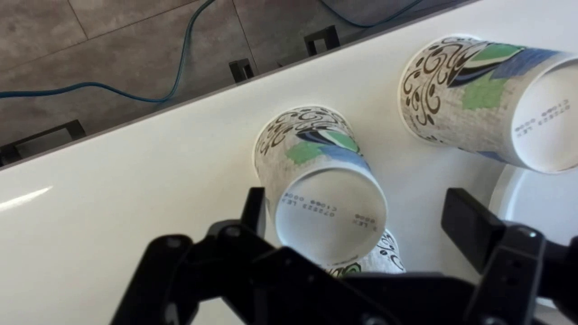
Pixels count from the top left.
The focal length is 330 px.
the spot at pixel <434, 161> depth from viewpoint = 28.9 cm
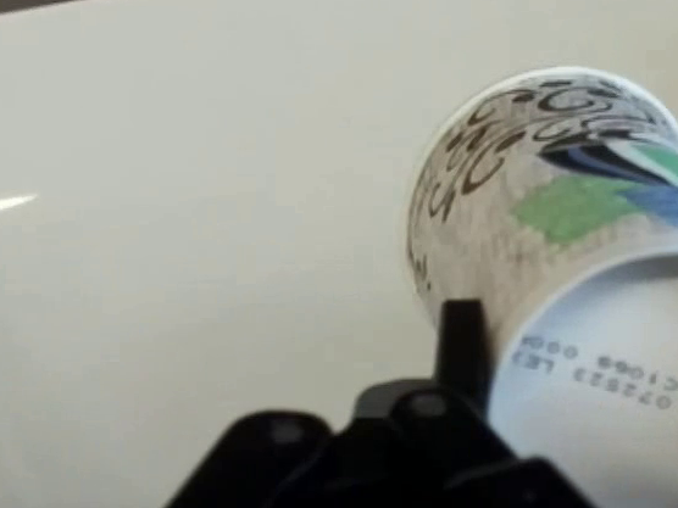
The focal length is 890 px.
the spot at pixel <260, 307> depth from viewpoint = 44.7 cm
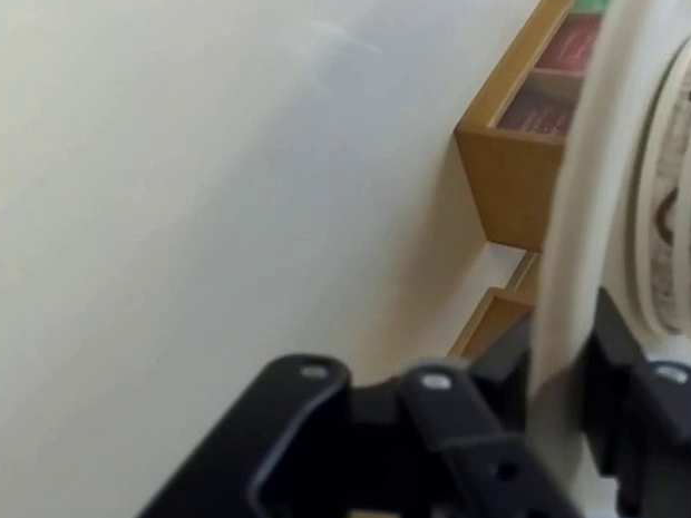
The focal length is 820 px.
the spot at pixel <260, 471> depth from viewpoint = 10.3 cm
